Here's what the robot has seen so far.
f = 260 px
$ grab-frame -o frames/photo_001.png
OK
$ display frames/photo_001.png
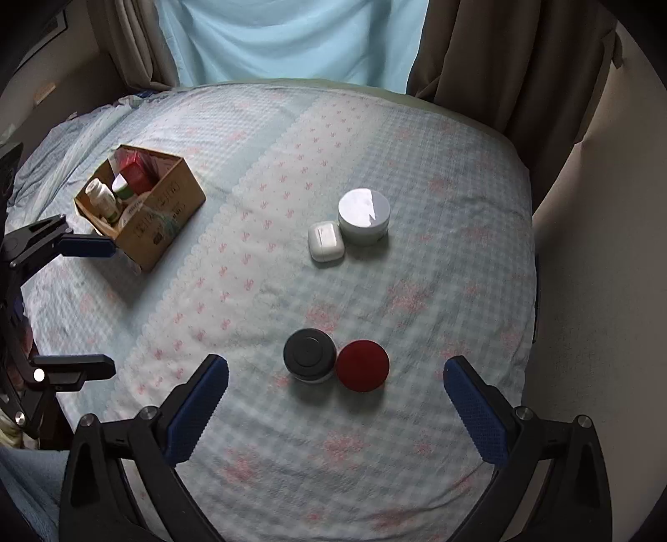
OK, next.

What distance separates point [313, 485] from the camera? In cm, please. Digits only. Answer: 21.3
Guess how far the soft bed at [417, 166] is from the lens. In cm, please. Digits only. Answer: 39.6
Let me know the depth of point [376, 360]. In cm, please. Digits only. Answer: 24.0
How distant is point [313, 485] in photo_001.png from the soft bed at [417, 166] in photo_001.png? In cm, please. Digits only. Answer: 48.9
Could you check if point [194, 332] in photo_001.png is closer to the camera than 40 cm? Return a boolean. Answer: True
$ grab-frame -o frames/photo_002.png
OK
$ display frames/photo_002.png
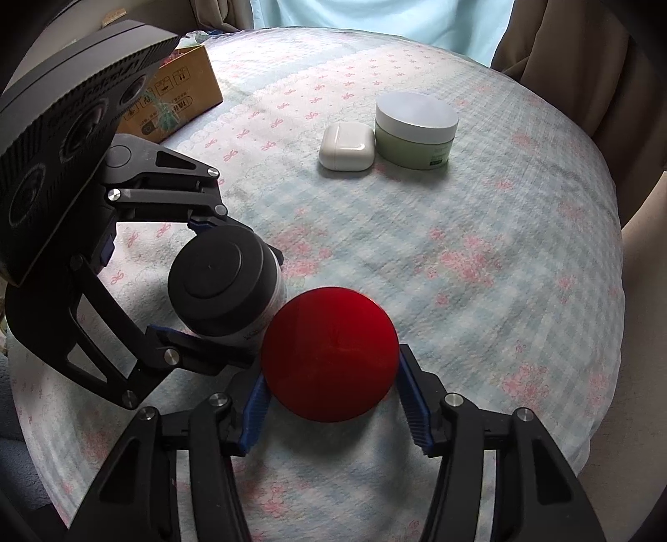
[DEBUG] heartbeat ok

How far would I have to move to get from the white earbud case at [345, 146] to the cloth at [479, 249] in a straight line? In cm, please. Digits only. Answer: 12.3
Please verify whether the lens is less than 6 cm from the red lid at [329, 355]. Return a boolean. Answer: False
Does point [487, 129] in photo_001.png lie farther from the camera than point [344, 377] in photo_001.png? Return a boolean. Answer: True
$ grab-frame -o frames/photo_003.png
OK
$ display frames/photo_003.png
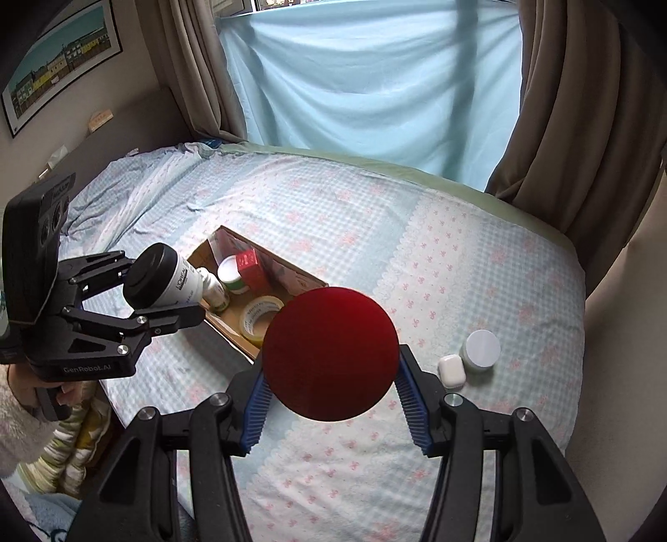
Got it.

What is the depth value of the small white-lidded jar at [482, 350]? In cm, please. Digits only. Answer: 36.6
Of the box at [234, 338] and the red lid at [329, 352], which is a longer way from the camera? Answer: box
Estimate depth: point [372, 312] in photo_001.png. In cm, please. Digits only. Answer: 29.8
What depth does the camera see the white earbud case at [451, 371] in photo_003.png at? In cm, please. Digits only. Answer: 37.9
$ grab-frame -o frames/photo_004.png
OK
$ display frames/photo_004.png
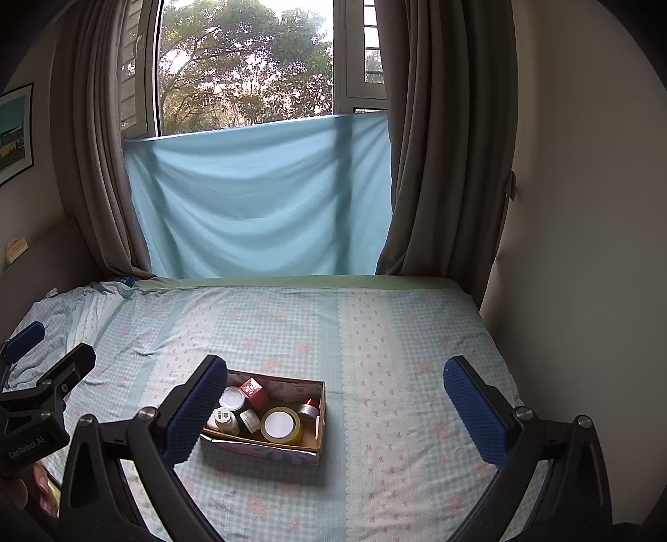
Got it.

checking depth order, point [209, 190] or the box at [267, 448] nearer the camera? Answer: box at [267, 448]
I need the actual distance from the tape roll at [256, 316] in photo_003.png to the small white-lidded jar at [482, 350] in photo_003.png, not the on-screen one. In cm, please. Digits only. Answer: 42.7
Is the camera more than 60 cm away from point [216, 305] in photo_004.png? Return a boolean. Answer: True
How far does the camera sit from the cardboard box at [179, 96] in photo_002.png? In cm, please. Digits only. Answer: 21.7
